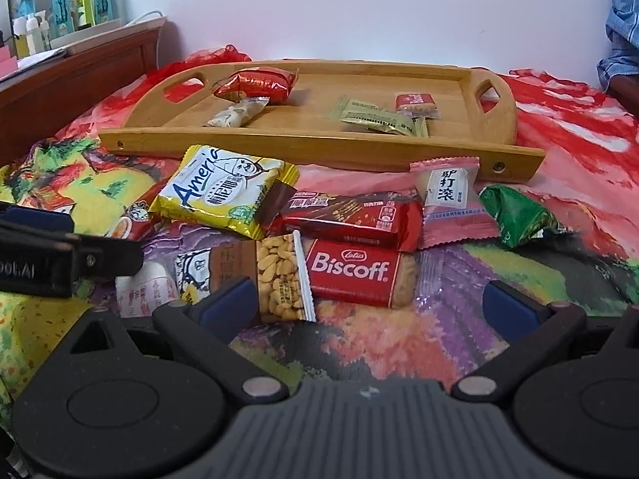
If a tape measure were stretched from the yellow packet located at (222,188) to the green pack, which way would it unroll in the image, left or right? right
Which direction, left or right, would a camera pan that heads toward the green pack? right
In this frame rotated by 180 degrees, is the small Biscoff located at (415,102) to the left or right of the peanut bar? left
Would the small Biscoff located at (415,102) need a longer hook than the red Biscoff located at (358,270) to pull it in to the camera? yes
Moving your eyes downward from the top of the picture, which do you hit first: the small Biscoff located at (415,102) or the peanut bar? the small Biscoff
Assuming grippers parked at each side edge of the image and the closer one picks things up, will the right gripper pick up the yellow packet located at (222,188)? no
